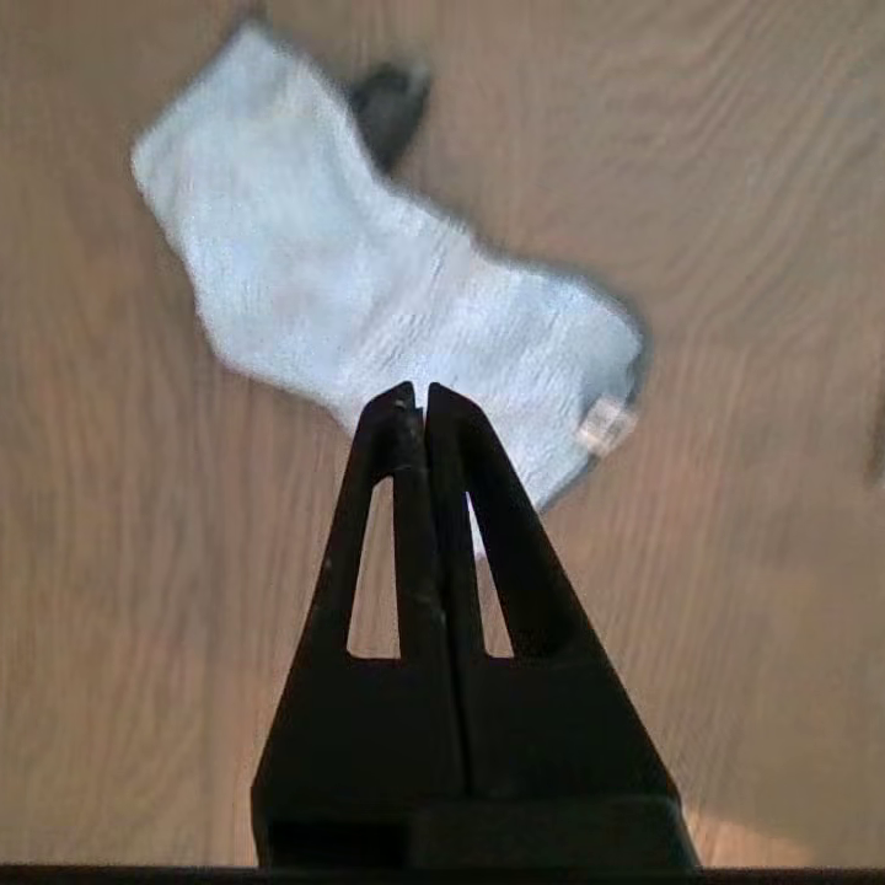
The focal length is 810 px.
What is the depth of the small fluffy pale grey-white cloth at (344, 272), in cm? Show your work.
Real size ≈ 22.1 cm
Opposite edges: (155, 124), (588, 462)
Apparent size = √((588 - 155)² + (462 - 124)²) = 549 px
Depth = focal length · real size / apparent size = 810 · 22.1 / 549 = 32.6 cm
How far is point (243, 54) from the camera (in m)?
0.306
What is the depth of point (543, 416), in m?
0.321
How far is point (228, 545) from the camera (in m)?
0.373
